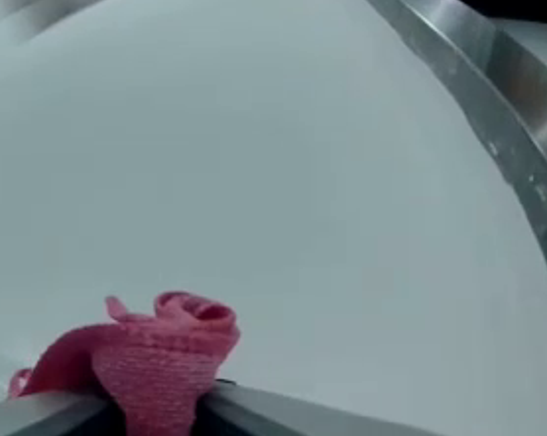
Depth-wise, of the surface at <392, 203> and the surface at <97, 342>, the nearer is the surface at <97, 342>.
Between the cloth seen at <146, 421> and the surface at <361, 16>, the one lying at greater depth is the surface at <361, 16>.
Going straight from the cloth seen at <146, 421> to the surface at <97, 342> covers 2.8 centimetres.
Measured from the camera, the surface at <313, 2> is 45.6 centimetres away.
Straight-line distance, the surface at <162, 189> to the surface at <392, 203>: 14.8 centimetres.
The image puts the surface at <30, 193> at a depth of 22.4 centimetres.
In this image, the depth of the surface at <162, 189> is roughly 20.2 centimetres.
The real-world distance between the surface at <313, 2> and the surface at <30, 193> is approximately 51.2 centimetres.
